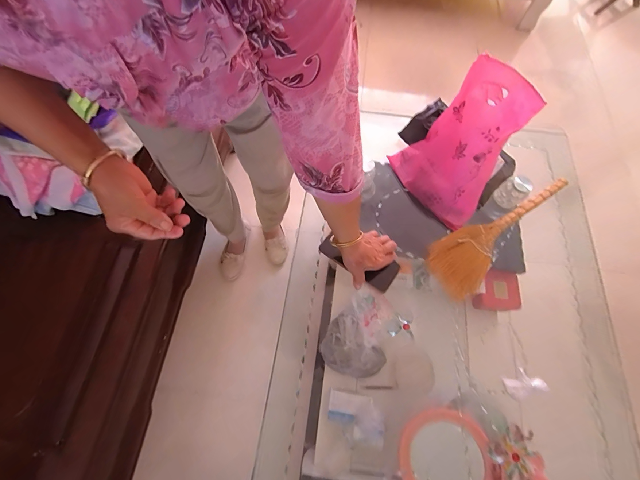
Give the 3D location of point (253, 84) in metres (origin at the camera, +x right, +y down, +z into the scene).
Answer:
(-0.104, -0.243, 0.444)

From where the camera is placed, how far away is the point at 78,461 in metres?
0.573

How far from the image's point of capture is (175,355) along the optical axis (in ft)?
3.195

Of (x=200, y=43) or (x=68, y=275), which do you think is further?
(x=68, y=275)

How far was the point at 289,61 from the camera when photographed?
21.8cm

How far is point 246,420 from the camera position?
937 millimetres

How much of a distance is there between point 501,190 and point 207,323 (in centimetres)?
101.0

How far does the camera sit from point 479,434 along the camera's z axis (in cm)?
55.6

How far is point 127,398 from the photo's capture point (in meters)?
0.666

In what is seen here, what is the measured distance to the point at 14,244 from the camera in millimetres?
774

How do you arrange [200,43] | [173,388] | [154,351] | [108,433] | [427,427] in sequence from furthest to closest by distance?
[173,388] > [154,351] > [108,433] > [427,427] > [200,43]

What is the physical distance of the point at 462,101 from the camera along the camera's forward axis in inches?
23.21

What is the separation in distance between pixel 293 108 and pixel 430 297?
64.9 centimetres

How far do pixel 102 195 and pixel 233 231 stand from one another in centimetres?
63.6

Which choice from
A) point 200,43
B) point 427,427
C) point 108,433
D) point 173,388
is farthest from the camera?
point 173,388

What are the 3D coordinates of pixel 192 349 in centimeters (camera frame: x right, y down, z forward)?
(-44.4, 38.4, 99.3)

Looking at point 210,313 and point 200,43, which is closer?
point 200,43

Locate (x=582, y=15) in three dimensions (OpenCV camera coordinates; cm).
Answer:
(148.8, -127.5, 161.2)

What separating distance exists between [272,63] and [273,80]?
0.013 m

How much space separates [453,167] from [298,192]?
0.579 m

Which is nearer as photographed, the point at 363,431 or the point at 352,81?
the point at 352,81

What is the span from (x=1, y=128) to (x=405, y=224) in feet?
3.545

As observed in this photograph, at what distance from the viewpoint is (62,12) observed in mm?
178
